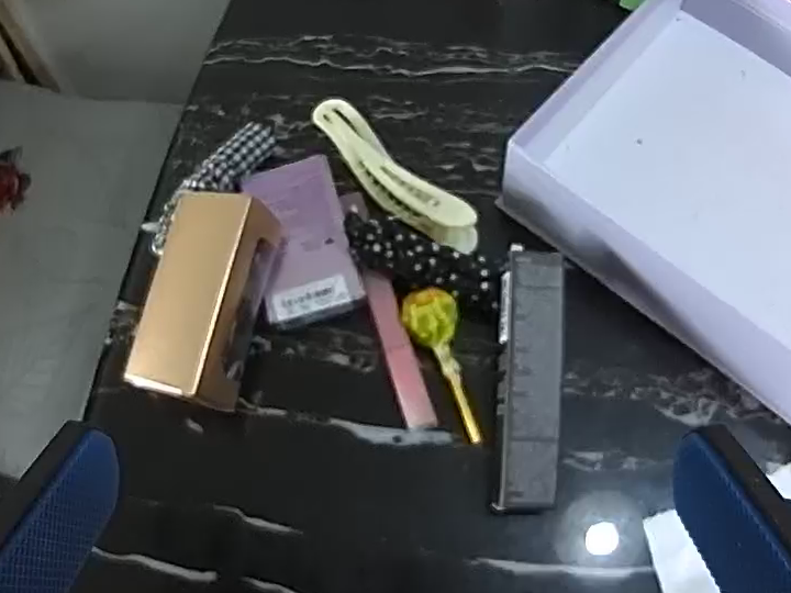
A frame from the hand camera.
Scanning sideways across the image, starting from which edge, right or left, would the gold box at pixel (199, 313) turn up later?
right
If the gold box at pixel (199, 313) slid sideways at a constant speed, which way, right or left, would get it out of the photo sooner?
left
